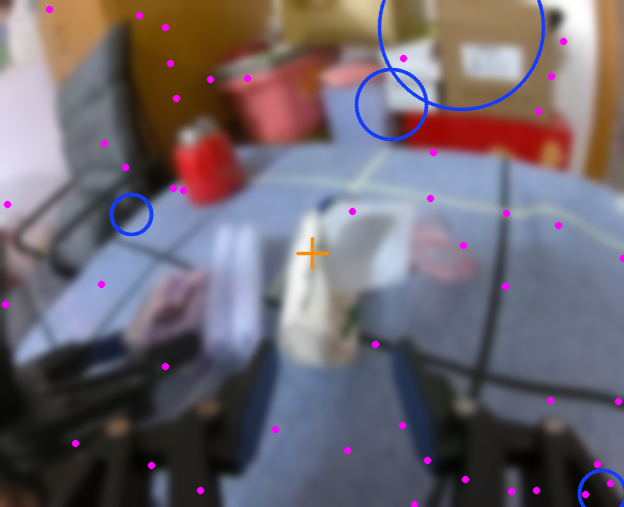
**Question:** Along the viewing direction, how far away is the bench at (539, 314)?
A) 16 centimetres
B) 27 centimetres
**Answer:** A)

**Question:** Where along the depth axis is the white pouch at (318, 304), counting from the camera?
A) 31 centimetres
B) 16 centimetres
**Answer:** B)

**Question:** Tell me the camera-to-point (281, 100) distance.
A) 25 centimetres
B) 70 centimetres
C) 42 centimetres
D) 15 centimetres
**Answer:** B)

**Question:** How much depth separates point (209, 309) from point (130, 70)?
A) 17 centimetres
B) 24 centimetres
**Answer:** B)

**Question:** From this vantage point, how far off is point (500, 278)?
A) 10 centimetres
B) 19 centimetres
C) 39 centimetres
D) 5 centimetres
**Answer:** B)

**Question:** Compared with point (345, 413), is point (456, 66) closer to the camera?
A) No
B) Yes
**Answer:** A)

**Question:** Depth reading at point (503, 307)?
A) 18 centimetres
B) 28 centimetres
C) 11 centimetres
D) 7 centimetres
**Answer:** A)

